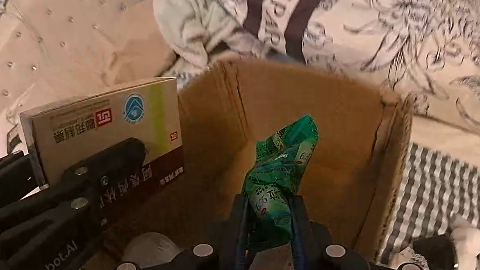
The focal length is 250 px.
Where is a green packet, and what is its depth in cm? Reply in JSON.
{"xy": [283, 156], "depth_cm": 12.5}
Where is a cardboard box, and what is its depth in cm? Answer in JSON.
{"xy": [240, 101], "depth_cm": 33.9}
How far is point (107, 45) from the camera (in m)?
0.51
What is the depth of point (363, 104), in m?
0.24
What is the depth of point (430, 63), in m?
0.34
